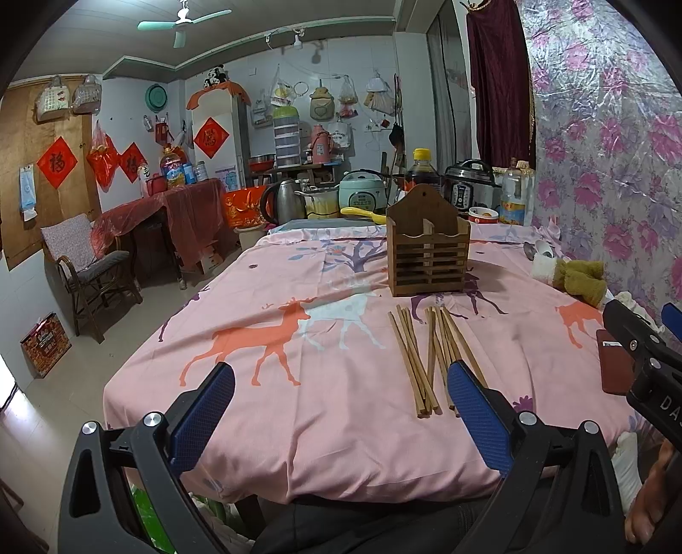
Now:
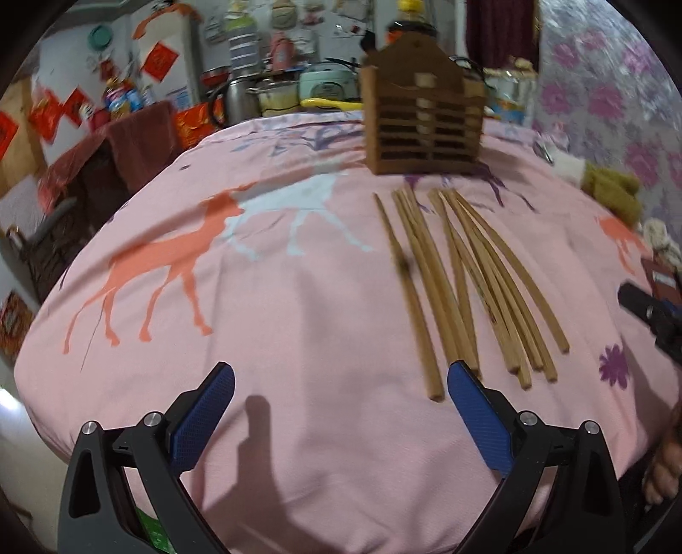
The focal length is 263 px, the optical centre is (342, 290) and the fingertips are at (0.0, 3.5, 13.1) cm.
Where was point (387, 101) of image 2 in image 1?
[401, 247]
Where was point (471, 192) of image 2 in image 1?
[455, 306]
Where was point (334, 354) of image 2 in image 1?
[362, 395]
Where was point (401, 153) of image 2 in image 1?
[410, 280]
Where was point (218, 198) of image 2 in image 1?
[291, 305]
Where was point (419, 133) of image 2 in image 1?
[423, 266]
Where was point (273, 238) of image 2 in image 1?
[330, 337]
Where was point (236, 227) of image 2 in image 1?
[306, 328]
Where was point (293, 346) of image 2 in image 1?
[342, 391]
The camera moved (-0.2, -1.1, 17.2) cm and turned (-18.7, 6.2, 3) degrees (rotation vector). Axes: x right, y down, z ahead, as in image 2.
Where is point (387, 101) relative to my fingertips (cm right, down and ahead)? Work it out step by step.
Same point in image 1: (401, 247)
Lens distortion: too large to triangulate
Depth by eye ~ 22.8 cm
Right of the camera ~ 4.9 cm
Down from the camera ~ -20.5 cm
From the fingertips = (right, down, depth) - fingertips = (4.9, -20.5, 22.8) - (0.0, 3.5, 13.1) = (4.9, -24.0, 9.7) cm
Between the fingers? no
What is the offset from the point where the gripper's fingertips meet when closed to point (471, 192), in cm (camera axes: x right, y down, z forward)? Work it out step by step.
Same point in image 1: (455, 306)
Lens distortion: too large to triangulate
Depth by eye ~ 26.2 cm
Right of the camera ~ 14.9 cm
Down from the camera ~ -11.3 cm
From the fingertips = (right, down, depth) - fingertips = (14.9, -11.3, 26.2) - (0.0, 3.5, 13.1) = (14.9, -14.8, 13.1) cm
Between the fingers? no
